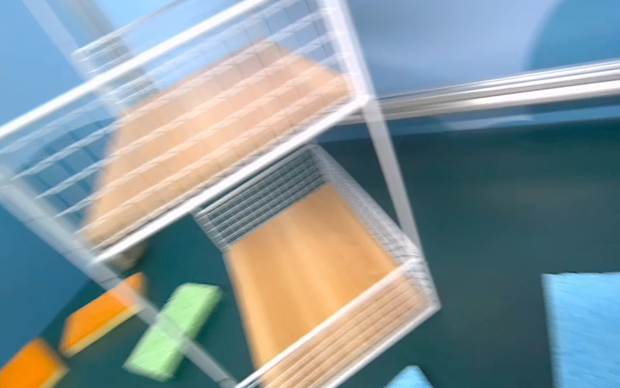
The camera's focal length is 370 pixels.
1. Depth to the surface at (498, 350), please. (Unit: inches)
12.5 in
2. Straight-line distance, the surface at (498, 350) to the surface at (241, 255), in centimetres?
39.2 cm
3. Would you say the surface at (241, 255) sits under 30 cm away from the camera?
no
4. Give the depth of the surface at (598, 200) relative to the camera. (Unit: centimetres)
37.3 cm
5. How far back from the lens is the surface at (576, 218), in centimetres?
37.0 cm
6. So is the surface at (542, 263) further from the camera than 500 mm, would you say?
no
